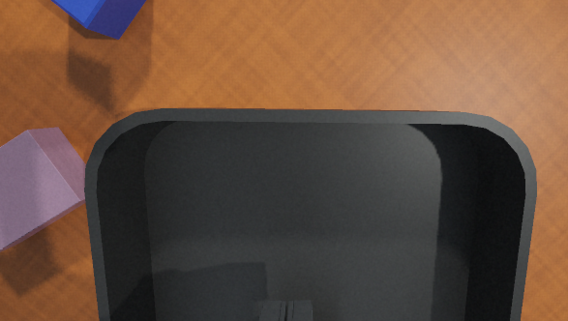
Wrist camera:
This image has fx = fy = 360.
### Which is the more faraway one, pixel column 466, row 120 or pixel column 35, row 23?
Pixel column 35, row 23.

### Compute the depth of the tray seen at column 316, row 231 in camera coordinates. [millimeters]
184 mm.

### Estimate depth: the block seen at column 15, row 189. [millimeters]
173 mm.

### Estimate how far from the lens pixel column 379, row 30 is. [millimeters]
170 mm.

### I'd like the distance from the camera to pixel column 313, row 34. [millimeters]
173 mm.

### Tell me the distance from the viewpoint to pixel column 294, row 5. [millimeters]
172 mm.

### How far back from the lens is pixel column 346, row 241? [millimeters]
183 mm.

